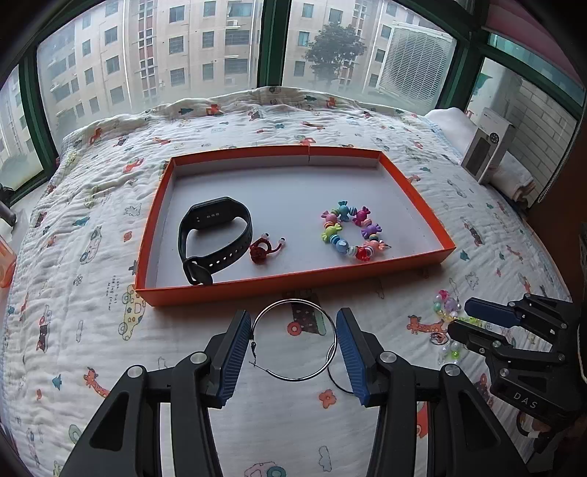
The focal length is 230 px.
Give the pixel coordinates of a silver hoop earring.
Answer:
(293,339)

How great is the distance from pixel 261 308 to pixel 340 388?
0.086 m

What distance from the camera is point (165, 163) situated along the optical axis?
0.895ft

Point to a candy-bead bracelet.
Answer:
[349, 232]

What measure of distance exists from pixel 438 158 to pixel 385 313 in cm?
42.6

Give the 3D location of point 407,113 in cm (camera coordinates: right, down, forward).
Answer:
(33.0, -41.4, 50.4)

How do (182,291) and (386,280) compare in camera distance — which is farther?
(386,280)

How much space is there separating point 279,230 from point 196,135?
0.264 m

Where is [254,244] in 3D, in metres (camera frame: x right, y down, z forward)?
(-0.035, -0.010, 0.195)

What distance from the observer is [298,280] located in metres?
0.167

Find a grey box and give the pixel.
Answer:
(485, 152)

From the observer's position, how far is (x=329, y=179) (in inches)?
11.09

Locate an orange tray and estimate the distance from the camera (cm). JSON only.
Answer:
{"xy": [293, 281], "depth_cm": 16.7}

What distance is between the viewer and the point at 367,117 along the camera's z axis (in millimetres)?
450

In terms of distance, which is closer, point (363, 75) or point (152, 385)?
point (152, 385)

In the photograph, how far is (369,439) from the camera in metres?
0.115

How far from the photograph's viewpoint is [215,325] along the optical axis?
15.9cm

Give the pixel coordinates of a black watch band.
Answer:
(215,238)

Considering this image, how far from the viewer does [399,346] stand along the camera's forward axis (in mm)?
162

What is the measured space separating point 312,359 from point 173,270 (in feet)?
0.459

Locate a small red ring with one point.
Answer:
(260,250)

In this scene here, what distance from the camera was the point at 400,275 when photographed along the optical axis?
0.672 feet

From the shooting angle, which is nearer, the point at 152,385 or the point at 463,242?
the point at 152,385
